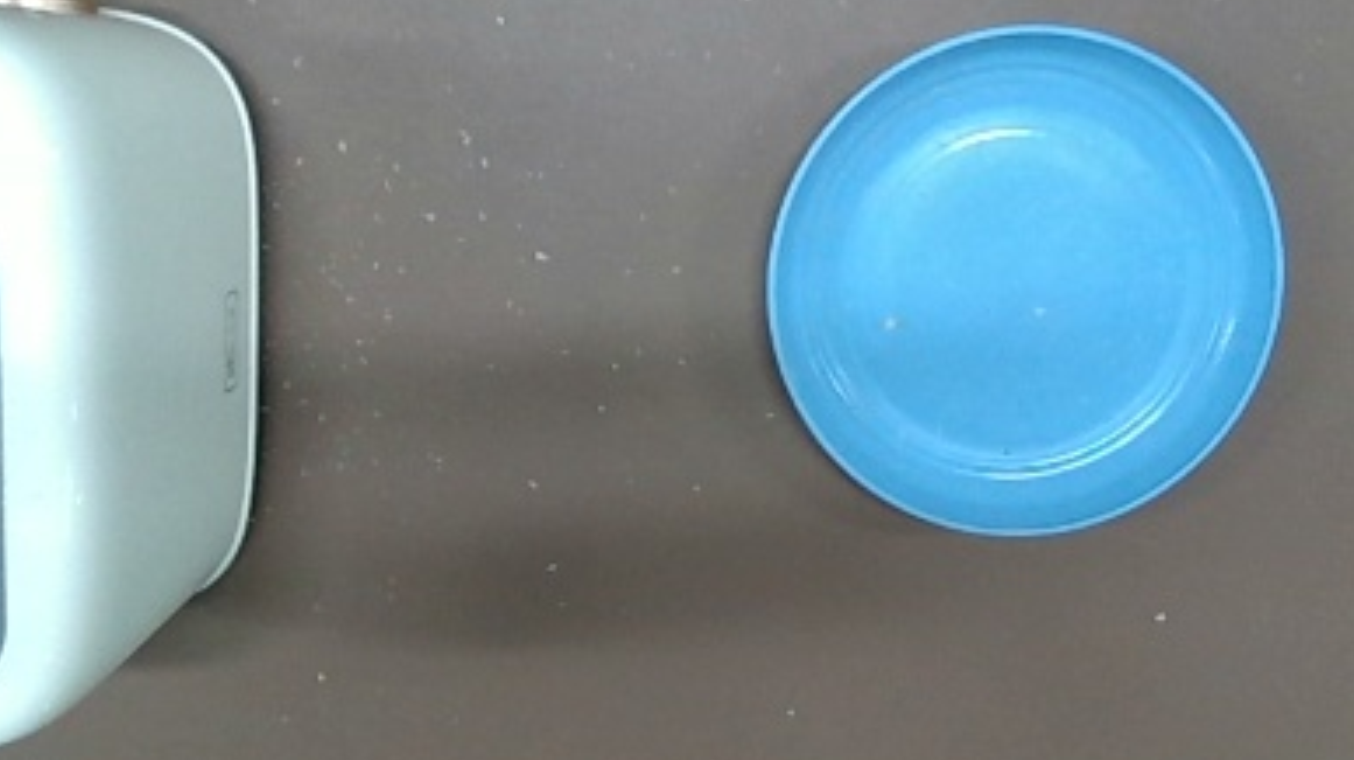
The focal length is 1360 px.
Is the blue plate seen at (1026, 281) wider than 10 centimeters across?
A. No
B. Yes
B. Yes

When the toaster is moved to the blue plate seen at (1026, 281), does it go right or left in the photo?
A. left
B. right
B. right

